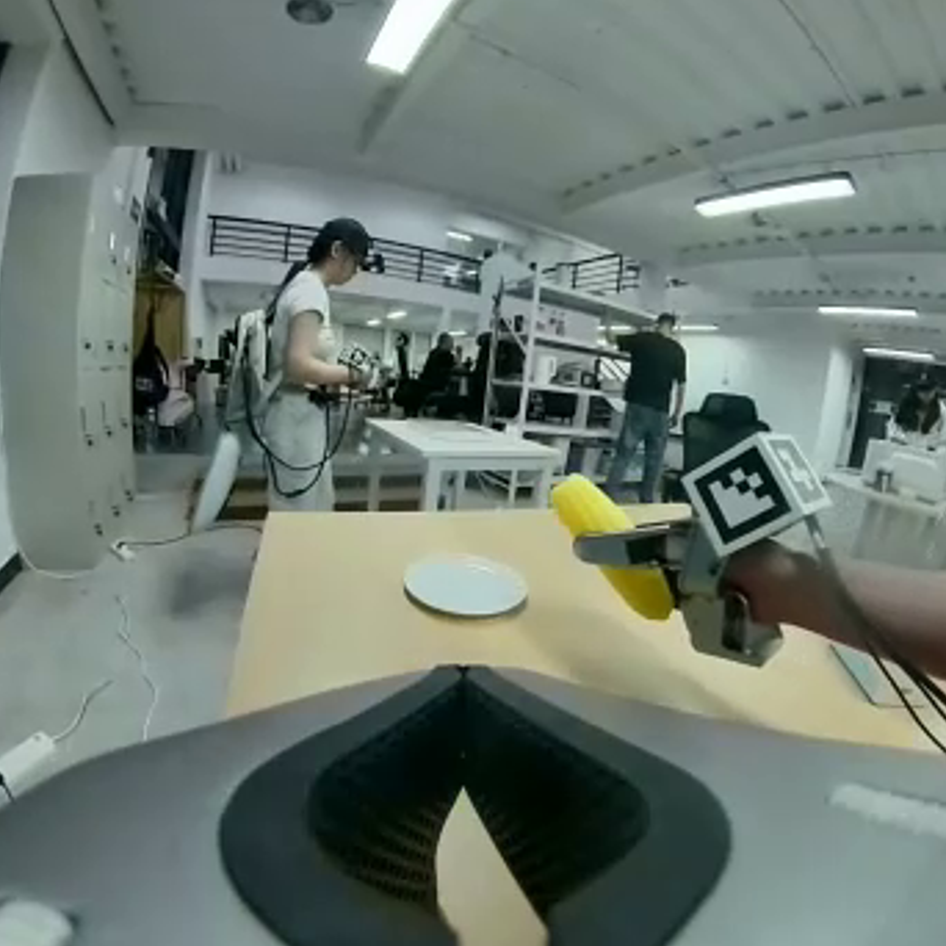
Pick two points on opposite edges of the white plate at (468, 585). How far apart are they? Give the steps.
Physical size: about 14.9 cm
Edge pixels: (405, 586), (526, 586)
Size in pixels = 526 - 405 = 121 px
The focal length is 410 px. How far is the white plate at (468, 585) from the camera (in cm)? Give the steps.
Depth = focal length * physical size / size in pixels = 410 * 14.9 / 121 = 50.5 cm
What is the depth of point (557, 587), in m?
0.532
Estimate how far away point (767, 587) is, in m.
0.244
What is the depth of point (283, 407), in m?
1.388
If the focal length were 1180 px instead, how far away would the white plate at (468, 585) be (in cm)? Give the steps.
Depth = focal length * physical size / size in pixels = 1180 * 14.9 / 121 = 145.3 cm
